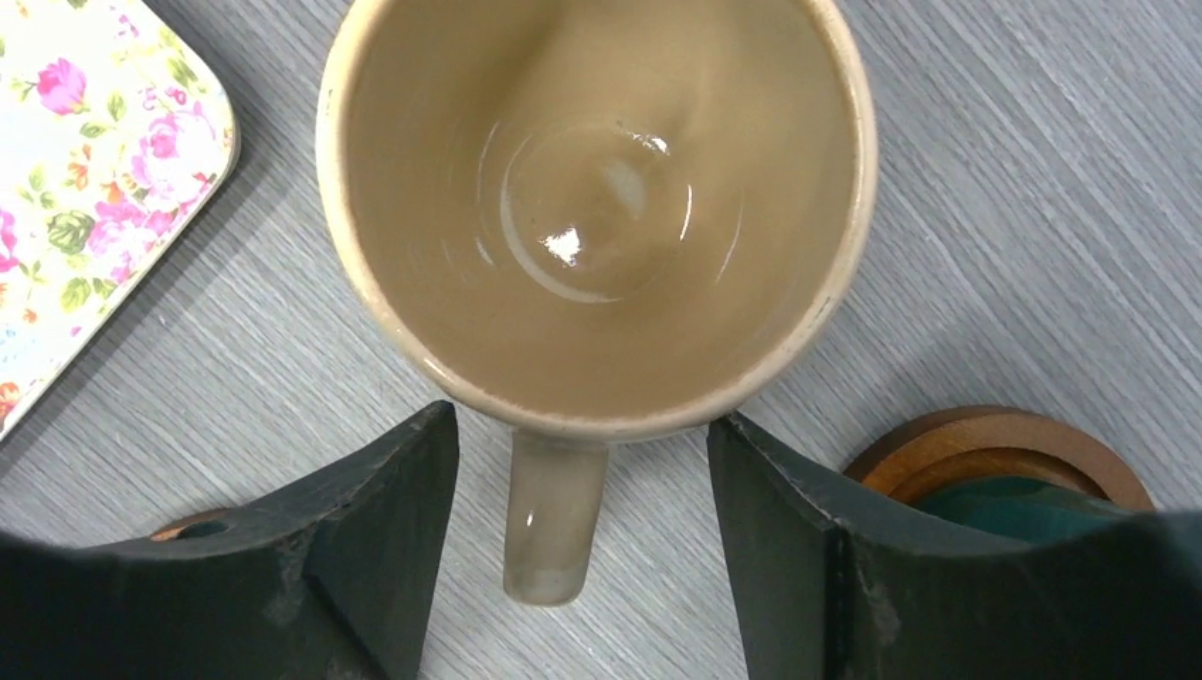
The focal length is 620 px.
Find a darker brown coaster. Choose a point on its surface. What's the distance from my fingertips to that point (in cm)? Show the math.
Where the fingertips would meet: at (581, 422), depth ~ 14.9 cm
Darker brown coaster: at (970, 442), depth ~ 18.4 cm
Forward = object depth - fingertip depth = 18.4 - 14.9 = 3.5 cm
Right of the fingertips ~ 11.7 cm
Down from the fingertips ~ 1.1 cm
Straight-line distance = sqrt(forward**2 + right**2 + down**2) = sqrt(3.5**2 + 11.7**2 + 1.1**2) = 12.3 cm
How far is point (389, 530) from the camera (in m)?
0.101
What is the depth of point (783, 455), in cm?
10.8
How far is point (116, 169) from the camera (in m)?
0.179
